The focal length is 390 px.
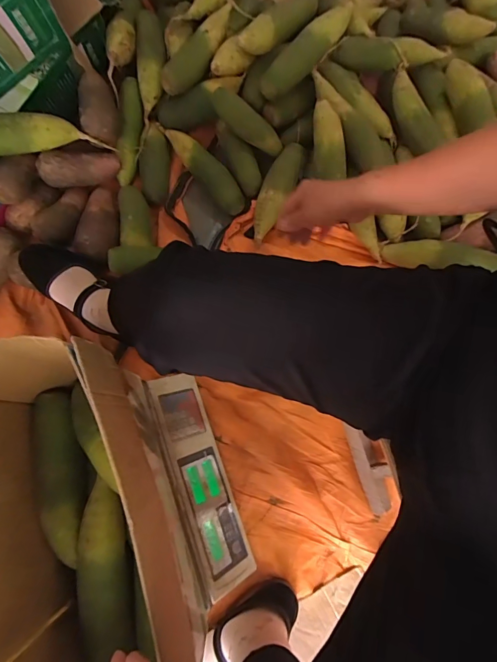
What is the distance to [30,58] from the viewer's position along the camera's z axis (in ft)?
2.203

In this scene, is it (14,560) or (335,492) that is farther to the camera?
(335,492)

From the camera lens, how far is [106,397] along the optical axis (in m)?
0.350

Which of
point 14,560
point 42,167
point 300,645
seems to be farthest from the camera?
point 42,167

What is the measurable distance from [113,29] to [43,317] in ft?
1.837

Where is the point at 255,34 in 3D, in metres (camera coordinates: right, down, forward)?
(0.013, -0.537, 0.702)

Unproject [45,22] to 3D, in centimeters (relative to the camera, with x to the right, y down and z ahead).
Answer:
(-33.7, -51.2, 64.3)

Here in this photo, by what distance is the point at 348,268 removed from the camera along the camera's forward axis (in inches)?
14.95

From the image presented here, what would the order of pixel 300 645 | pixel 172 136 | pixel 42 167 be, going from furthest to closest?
pixel 172 136 → pixel 42 167 → pixel 300 645

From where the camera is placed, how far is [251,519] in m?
0.650

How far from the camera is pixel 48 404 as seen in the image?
493 millimetres

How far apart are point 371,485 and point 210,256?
51.1 cm

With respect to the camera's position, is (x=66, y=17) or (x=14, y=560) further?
(x=66, y=17)

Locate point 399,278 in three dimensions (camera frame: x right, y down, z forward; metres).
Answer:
(0.150, -0.052, 0.385)

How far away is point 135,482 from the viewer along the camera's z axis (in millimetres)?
335

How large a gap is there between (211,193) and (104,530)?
607mm

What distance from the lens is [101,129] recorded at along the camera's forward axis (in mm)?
701

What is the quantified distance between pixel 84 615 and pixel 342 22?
3.239 feet

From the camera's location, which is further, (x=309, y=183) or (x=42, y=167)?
(x=42, y=167)

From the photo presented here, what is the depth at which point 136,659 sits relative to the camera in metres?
0.256

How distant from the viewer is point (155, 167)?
752 mm

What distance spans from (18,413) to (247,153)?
0.601 m

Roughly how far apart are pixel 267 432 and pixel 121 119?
65.0 cm
